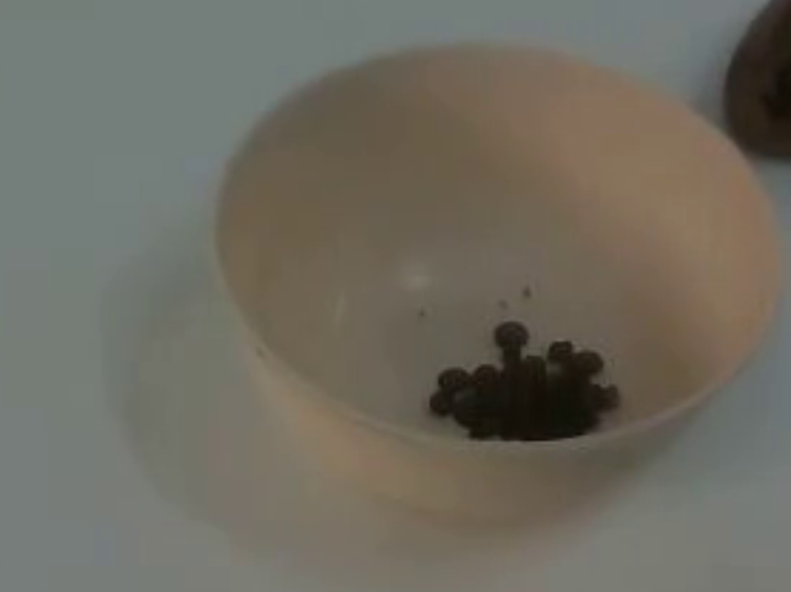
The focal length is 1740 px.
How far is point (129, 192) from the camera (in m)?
0.560
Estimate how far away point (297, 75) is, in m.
0.596
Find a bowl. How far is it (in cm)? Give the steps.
Position in the image: (428, 197)
Edges: (270, 403), (703, 123)
Span in the image = √((703 - 270)² + (403 - 123)²) = 516 px
Actual span ≈ 14.3 cm
Depth = focal length · actual span / span in the image = 1740 · 14.3 / 516 = 48.2 cm
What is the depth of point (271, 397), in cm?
46.7
